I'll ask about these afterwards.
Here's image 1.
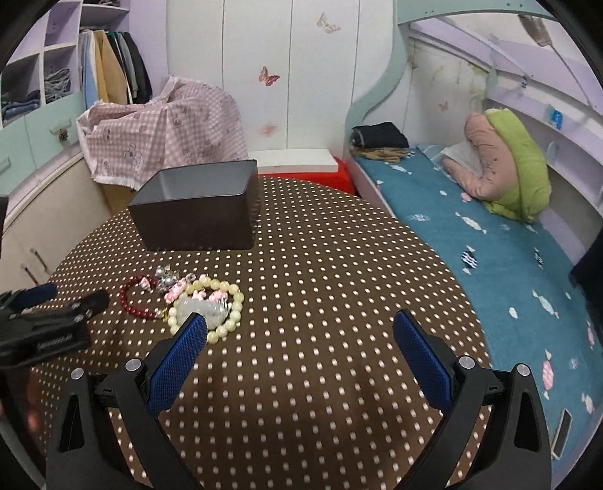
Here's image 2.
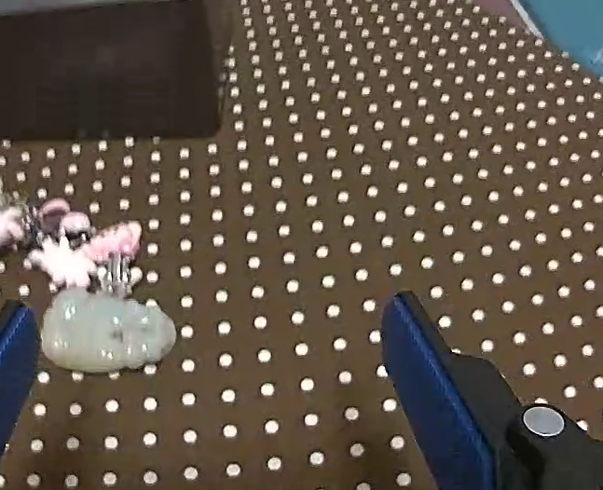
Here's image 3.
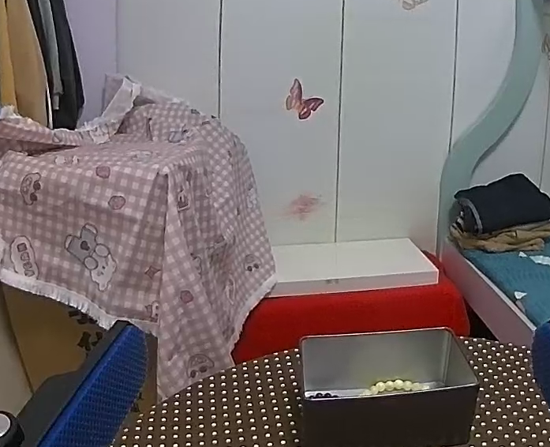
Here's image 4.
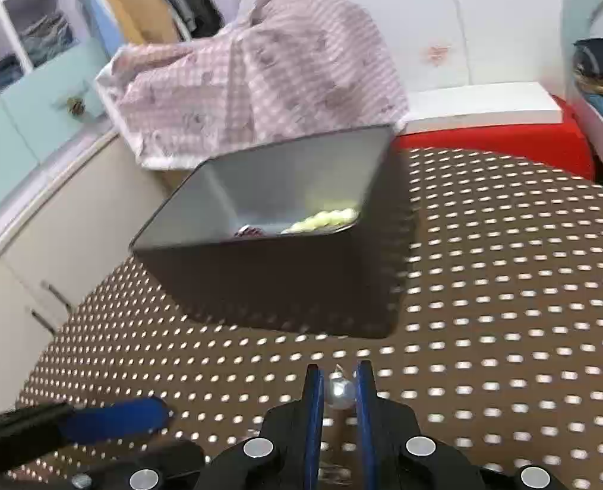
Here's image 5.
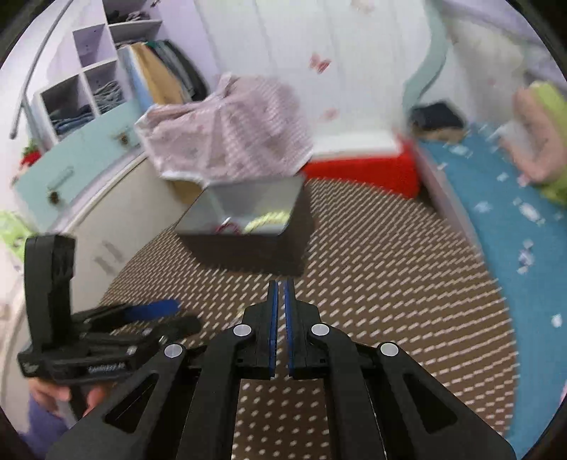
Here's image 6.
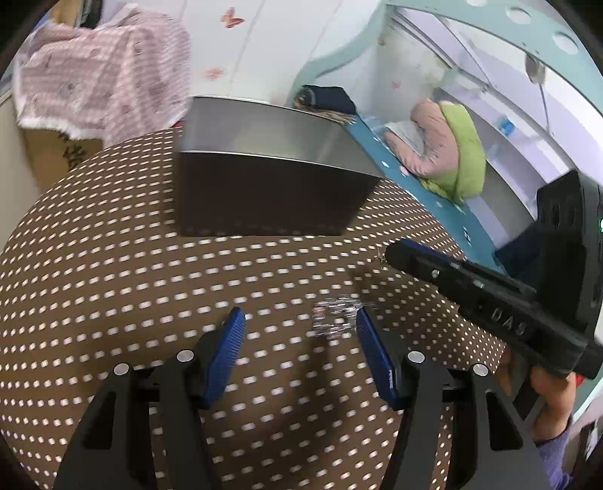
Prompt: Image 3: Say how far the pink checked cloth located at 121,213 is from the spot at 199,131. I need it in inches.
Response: Taking depth into account, the pink checked cloth located at 121,213 and the spot at 199,131 are 19.3 in apart.

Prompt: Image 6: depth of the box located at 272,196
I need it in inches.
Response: The depth of the box located at 272,196 is 5.7 in.

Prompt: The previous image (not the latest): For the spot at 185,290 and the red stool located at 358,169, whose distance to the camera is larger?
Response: Out of the spot at 185,290 and the red stool located at 358,169, the one further from the camera is the red stool located at 358,169.

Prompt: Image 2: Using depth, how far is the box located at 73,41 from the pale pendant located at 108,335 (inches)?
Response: The distance separating the box located at 73,41 and the pale pendant located at 108,335 is roughly 4.4 in.

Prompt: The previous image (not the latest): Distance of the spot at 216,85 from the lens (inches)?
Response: Seen from the camera, the spot at 216,85 lies at a depth of 44.3 in.

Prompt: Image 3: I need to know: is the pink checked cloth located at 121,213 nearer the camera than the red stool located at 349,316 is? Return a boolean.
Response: true

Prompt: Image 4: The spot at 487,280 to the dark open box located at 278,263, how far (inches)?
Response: A string stretched from the spot at 487,280 to the dark open box located at 278,263 would measure 4.2 in.

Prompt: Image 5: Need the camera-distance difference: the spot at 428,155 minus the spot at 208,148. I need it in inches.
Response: With the spot at 208,148 set to zero depth, the spot at 428,155 sits at 5.0 in.

